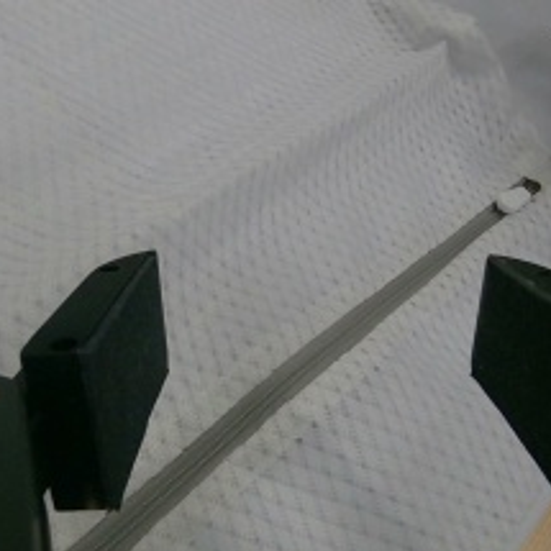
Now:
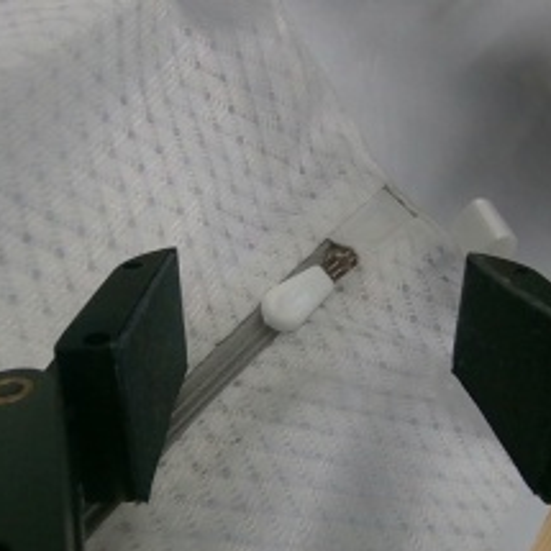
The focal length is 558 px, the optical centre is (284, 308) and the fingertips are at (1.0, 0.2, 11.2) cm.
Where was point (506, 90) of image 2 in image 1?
out of view
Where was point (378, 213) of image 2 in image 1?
[549, 169]
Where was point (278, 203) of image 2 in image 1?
[497, 159]
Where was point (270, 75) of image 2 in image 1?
[494, 96]
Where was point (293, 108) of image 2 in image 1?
[505, 113]
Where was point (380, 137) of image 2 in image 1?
[546, 134]
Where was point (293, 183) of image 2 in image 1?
[504, 150]
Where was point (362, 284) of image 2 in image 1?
[545, 199]
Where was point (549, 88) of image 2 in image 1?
out of view
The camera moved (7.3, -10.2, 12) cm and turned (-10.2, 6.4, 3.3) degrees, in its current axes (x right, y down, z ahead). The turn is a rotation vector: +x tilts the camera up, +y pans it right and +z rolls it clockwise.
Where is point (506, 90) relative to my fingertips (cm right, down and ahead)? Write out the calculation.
Match in image 1: out of view, so can't triangulate
Depth: about 21.1 cm
Right of the camera = (x - centre x) * depth / focal length = (506 - 284) * 21.1 / 558 = 8.4 cm
Down from the camera = (y - centre y) * depth / focal length = (90 - 308) * 21.1 / 558 = -8.2 cm
Offset = (right, down, depth) - fingertips = (8.4, -8.2, 21.1) - (1.0, 0.2, 11.2) = (7.4, -8.4, 9.9) cm
Would the fingertips close on that exact spot? no
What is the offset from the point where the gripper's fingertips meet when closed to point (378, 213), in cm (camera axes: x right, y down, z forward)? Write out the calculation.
Match in image 1: (549, 169)
Lens distortion: small
With the camera's turn undone = (549, 169) rotated by (10.2, -6.4, -3.3) degrees = (479, 53)
Parallax in y = 53 - 213 = -160 px
Pixels from centre = 53 - 308 = -255 px
Depth = (focal length * move down - pixels from centre * move ahead) / parallax = (558 * (-10.2) - (-255) * 12) / (-160) = (-5691.6 - (-3060)) / (-160) = -2631.6 / (-160) = 16.4 cm
Right of the camera = (x - centre x) * depth / focal length = (378 - 284) * 16.4 / 558 = 2.8 cm
Down from the camera = (y - centre y) * depth / focal length = (213 - 308) * 16.4 / 558 = -2.8 cm
Offset = (right, down, depth) - fingertips = (2.8, -2.8, 16.4) - (1.0, 0.2, 11.2) = (1.8, -3.0, 5.2) cm
Would the fingertips close on that exact spot? no
